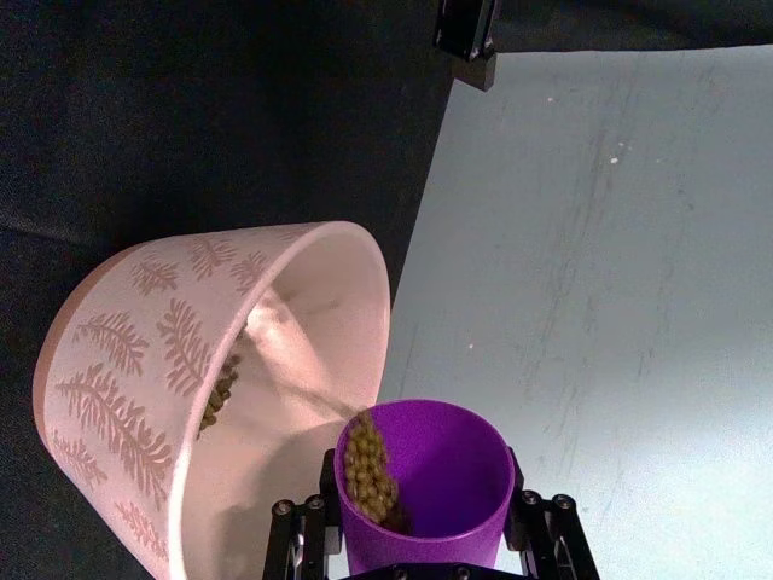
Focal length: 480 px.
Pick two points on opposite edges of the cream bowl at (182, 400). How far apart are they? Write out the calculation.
Real span ≈ 13.6 cm
Opposite edges: (33, 400), (376, 400)
Apparent span = 376 - 33 = 343 px
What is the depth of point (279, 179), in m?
0.252
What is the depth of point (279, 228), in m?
0.151
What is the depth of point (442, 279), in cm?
75.6
